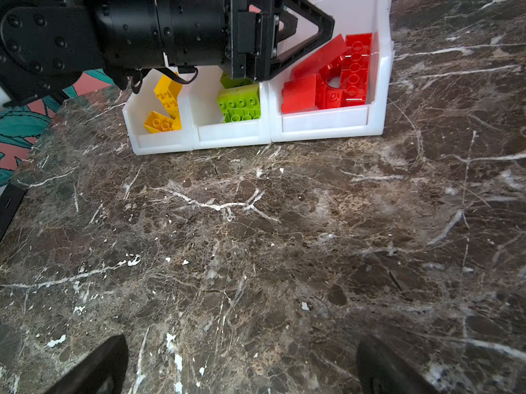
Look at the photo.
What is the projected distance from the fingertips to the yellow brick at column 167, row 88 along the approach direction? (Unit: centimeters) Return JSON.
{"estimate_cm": 36.0}
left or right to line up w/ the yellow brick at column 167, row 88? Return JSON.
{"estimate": "left"}
